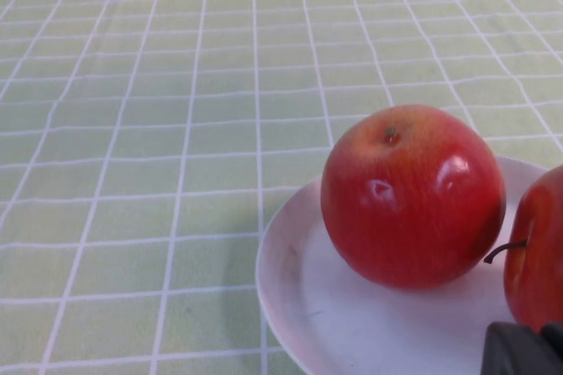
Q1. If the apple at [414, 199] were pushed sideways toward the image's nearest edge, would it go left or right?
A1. right

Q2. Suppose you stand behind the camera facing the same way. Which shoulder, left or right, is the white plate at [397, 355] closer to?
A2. right

